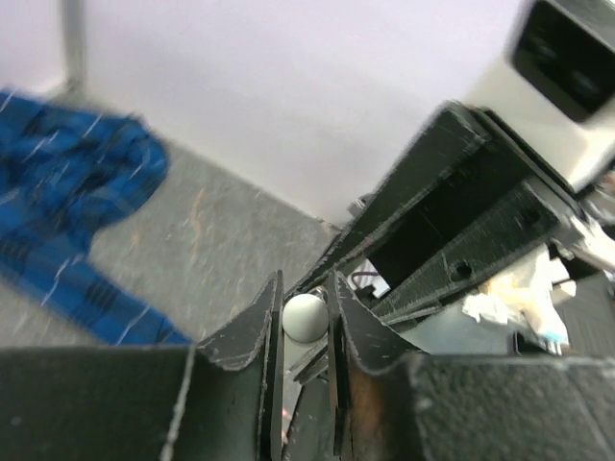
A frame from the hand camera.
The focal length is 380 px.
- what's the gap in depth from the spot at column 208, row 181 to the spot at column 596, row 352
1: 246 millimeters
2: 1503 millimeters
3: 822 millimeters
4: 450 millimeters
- 2
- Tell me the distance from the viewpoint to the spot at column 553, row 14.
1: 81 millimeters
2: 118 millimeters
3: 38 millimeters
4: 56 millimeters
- 2
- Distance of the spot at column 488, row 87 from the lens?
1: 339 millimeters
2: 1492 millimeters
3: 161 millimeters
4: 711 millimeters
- 3
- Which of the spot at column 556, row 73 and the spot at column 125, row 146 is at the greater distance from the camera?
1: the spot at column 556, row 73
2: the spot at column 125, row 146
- 2
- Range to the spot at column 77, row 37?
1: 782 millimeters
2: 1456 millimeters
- 1
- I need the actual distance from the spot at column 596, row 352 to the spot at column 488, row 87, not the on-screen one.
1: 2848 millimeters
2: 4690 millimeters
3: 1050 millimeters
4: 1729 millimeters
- 1
